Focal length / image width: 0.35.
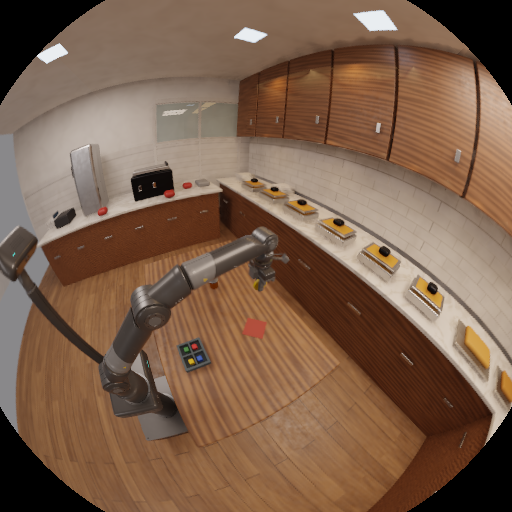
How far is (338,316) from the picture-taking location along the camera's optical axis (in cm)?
152.0

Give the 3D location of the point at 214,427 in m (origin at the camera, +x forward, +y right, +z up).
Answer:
(0.481, -0.170, -0.704)

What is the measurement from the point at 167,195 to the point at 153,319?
2280 millimetres

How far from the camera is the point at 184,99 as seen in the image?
83.26 inches

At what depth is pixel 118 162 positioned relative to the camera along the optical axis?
2158mm

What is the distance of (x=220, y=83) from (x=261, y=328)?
3.925 meters

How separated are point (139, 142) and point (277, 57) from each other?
2562mm

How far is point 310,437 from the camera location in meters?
0.861

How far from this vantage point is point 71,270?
1.755 meters

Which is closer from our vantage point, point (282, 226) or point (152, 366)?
point (152, 366)

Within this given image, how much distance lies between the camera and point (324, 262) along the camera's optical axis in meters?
1.530

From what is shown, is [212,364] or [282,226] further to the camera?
[282,226]

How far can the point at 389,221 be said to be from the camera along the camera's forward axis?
1495 mm

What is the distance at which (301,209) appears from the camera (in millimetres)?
1741

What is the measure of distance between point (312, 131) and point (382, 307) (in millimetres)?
1893

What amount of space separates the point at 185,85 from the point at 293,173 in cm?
257.9

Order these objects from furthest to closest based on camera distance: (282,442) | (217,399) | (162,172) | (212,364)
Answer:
1. (162,172)
2. (282,442)
3. (212,364)
4. (217,399)

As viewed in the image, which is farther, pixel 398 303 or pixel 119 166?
pixel 119 166

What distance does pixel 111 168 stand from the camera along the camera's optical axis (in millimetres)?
2134

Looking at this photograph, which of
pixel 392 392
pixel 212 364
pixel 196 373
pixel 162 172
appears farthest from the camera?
pixel 162 172

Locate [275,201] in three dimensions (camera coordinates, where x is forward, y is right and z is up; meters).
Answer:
(2.055, 0.232, 0.648)

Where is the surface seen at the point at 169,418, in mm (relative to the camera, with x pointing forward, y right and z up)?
(751, -584, -1098)

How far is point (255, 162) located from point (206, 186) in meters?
1.227
